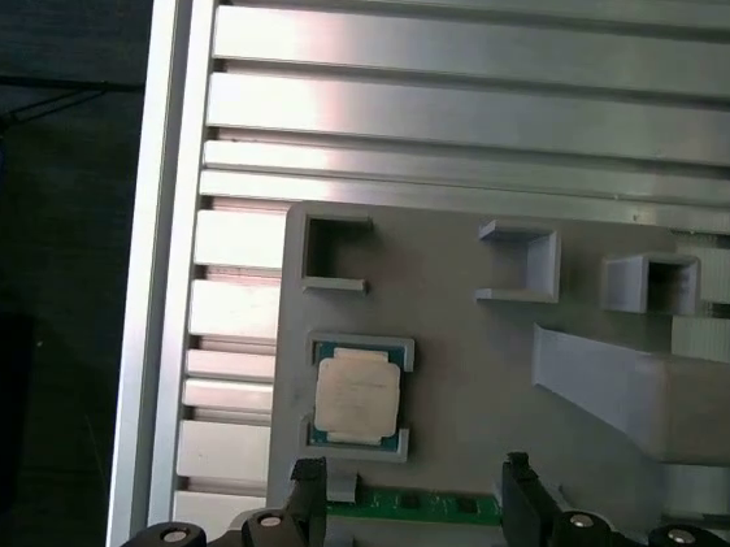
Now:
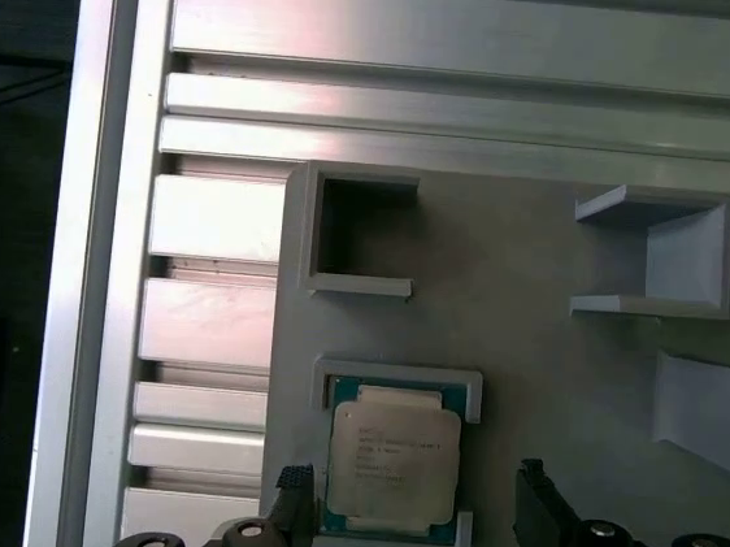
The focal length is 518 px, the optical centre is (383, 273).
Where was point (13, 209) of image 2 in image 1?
[35, 216]
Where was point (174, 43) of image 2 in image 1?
[209, 120]
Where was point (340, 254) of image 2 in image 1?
[323, 261]
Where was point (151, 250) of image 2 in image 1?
[195, 261]
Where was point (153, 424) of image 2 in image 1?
[199, 378]
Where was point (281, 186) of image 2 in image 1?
[282, 216]
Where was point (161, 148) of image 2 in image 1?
[201, 192]
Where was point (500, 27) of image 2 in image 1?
[430, 107]
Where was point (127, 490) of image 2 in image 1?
[182, 422]
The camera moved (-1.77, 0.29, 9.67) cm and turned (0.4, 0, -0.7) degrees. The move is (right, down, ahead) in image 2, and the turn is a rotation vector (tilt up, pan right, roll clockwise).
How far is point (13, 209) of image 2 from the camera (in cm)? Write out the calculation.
Match in image 1: (35, 216)
Lens distortion: small
With the camera's turn undone = (35, 216) rotated by (-0.4, 0, 0.7) degrees = (36, 215)
Parallax in x = 36 − 13 = 23 px
Pixels from centre = 36 − 383 = -347 px
Depth = (focal length × move right − pixels from centre × move ahead) / parallax = (518 × (-1.77) − (-347) × 9.67) / 23 = (-916.86 − (-3355.49)) / 23 = 2438.63 / 23 = 106.0 cm
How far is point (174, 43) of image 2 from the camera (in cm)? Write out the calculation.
Match in image 1: (209, 120)
Lens distortion: small
With the camera's turn undone = (209, 120) rotated by (-0.4, 0, 0.7) degrees = (211, 122)
Parallax in y = 122 − 43 = 79 px
Pixels from centre = 122 − 273 = -151 px
Depth = (focal length × move down − pixels from centre × move ahead) / parallax = (518 × 0.29 − (-151) × 9.67) / 79 = (150.22 − (-1460.17)) / 79 = 1610.39 / 79 = 20.4 cm
